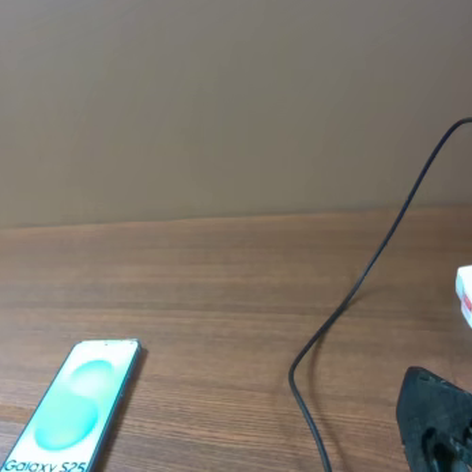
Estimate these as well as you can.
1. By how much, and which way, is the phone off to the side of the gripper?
9.2 cm left
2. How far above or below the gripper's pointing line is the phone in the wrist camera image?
20.4 cm down
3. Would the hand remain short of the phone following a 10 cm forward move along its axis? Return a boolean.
True
